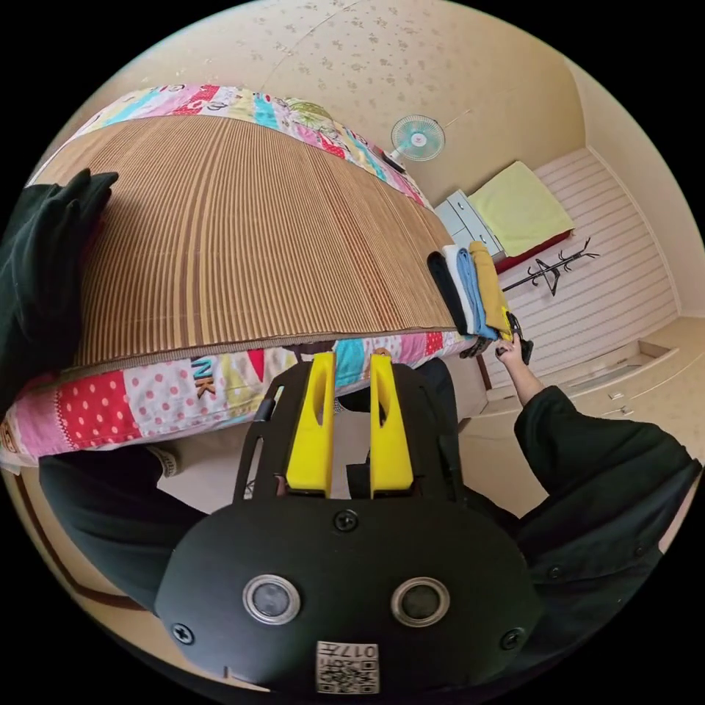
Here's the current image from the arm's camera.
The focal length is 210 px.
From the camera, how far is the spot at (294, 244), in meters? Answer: 0.297 m
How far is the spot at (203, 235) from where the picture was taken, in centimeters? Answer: 20.2 cm
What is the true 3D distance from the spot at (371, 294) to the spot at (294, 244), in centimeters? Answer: 16.5 cm
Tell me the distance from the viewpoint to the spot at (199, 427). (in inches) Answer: 7.3 in
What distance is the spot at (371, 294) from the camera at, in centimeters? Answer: 37.8 cm
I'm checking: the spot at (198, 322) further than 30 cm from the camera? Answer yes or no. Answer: no
